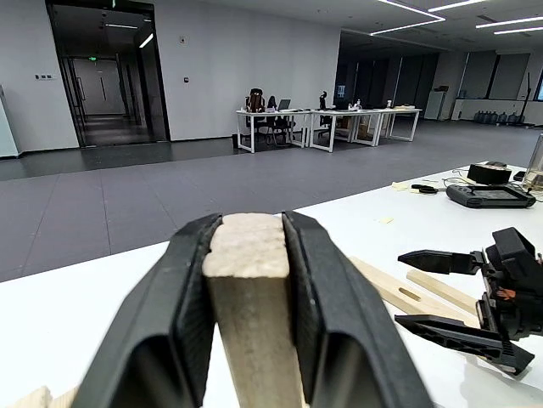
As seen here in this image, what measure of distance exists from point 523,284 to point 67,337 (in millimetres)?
478

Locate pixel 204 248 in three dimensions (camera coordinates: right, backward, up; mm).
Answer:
(-19, -75, -10)

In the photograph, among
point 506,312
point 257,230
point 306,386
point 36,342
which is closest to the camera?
point 306,386

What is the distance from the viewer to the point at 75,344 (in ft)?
0.984

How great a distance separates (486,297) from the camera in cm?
24.7

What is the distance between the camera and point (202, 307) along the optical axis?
0.067m

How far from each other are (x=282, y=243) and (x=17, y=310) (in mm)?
452

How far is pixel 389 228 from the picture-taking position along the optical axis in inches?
23.55

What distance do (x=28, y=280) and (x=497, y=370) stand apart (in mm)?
645

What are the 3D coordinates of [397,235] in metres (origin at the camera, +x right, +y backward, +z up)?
(0.282, -0.567, -0.044)

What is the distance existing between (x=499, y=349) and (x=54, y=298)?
20.85 inches

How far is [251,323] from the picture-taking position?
7.4cm

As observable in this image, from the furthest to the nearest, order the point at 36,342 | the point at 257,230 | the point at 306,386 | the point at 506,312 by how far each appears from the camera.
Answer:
the point at 36,342, the point at 506,312, the point at 257,230, the point at 306,386

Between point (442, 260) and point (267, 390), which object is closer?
point (267, 390)

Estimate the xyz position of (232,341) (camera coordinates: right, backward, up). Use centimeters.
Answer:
(-1.1, -7.8, -3.8)

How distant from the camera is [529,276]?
0.215 metres

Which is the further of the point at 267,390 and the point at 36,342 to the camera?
the point at 36,342

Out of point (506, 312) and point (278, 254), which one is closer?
point (278, 254)

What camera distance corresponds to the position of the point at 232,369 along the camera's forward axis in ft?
0.277

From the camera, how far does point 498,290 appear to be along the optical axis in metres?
0.223

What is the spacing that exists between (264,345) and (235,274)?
0.087 ft

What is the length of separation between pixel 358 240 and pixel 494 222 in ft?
1.241

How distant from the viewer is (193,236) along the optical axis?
76 millimetres
